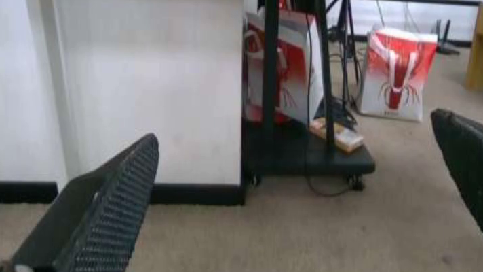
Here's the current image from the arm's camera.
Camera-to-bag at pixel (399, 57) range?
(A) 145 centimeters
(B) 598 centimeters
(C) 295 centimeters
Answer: (A) 145 centimeters
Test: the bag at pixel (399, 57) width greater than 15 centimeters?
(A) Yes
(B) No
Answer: (A) Yes
